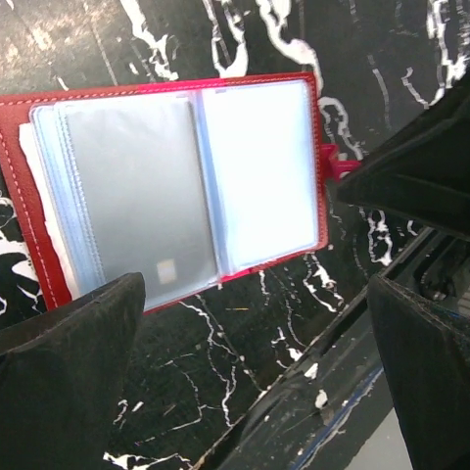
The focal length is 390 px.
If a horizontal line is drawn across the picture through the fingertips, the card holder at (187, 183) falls above it.
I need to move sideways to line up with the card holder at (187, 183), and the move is 3 cm to the left.
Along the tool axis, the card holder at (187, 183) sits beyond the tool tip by 6 cm.
